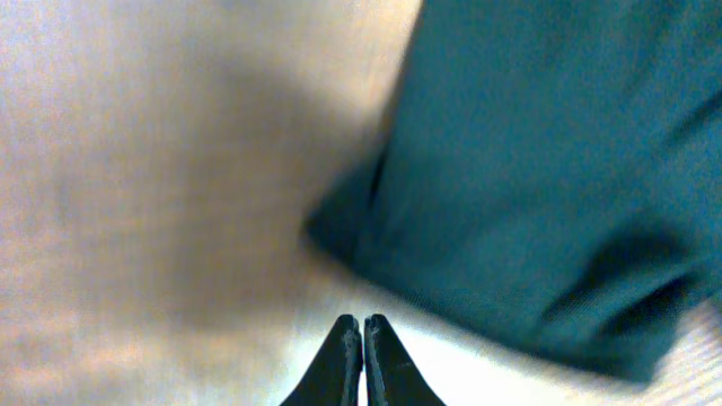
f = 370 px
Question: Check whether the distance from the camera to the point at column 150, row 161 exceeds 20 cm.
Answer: no

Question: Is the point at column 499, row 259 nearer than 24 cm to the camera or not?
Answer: yes

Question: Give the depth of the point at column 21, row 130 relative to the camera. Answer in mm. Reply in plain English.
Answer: The estimated depth of the point at column 21, row 130 from the camera is 137 mm.

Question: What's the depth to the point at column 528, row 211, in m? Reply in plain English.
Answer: The camera is separated from the point at column 528, row 211 by 0.159 m.

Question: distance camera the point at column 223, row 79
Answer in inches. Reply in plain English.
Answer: The range from the camera to the point at column 223, row 79 is 5.9 in.

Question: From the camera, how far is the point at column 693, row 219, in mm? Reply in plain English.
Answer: Seen from the camera, the point at column 693, row 219 lies at a depth of 169 mm.

